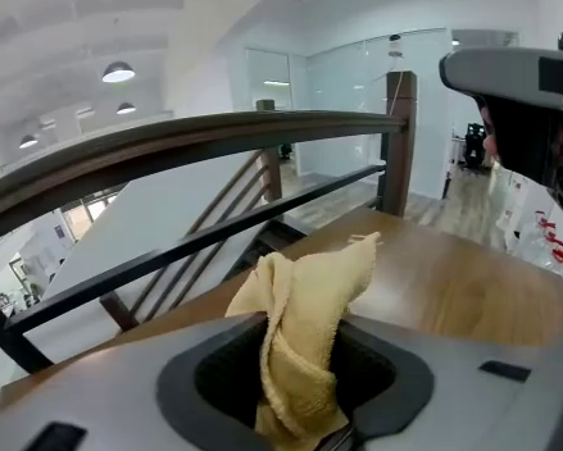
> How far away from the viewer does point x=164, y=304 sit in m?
1.76 m.
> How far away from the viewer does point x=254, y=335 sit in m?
0.09 m.
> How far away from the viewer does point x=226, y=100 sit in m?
2.64 m.
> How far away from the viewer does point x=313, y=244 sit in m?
0.44 m.
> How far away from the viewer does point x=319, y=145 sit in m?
3.73 m.
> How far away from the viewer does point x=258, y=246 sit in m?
2.18 m.
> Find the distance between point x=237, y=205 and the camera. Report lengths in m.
2.08 m.
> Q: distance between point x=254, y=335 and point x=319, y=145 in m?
4.10 m.
